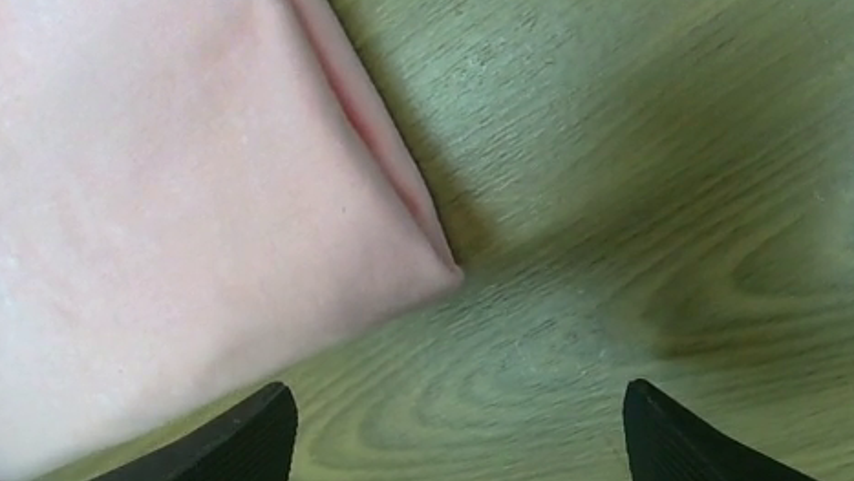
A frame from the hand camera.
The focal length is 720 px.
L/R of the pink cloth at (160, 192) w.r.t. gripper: Left.
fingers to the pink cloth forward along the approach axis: 4.9 cm.
